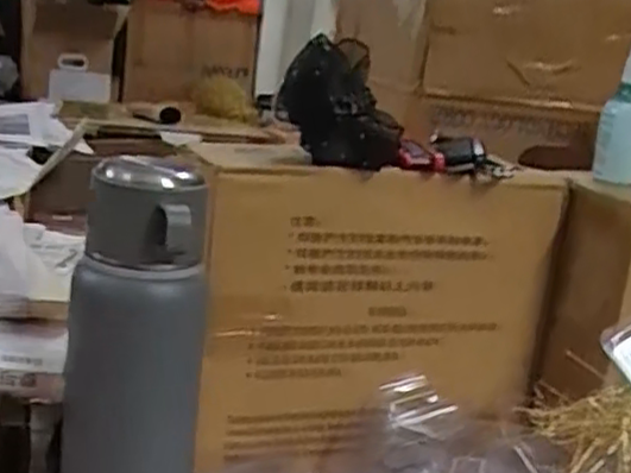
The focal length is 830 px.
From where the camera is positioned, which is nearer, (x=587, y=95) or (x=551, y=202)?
(x=551, y=202)

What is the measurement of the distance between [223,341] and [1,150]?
92.0 centimetres

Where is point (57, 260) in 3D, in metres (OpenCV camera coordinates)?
(-0.222, 0.021, 0.708)

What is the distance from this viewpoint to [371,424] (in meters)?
0.64

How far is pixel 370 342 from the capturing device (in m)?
0.63

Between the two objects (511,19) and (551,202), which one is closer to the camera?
(551,202)

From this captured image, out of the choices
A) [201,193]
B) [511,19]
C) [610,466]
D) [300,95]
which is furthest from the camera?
[511,19]

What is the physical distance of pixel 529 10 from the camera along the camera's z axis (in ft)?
2.75

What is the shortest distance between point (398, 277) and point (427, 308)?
3.7 cm

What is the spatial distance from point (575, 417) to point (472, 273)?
132 millimetres

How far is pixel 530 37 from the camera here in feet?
2.82

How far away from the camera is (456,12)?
84.6 cm

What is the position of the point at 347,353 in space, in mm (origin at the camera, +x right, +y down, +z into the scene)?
(24, 88, 627)

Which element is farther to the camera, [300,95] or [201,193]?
[300,95]

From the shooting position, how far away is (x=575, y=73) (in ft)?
2.75

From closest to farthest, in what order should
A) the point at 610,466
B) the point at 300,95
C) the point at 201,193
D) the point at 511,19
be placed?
the point at 201,193 < the point at 610,466 < the point at 300,95 < the point at 511,19

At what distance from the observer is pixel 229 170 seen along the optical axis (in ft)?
1.86

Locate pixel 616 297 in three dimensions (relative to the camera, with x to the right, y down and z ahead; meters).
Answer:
(0.221, 0.045, 0.622)

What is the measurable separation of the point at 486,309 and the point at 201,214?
0.924 feet

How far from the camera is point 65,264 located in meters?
0.71

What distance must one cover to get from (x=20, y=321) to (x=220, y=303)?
140 mm

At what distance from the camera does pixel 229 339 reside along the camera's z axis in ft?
1.93

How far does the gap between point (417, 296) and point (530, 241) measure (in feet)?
0.32
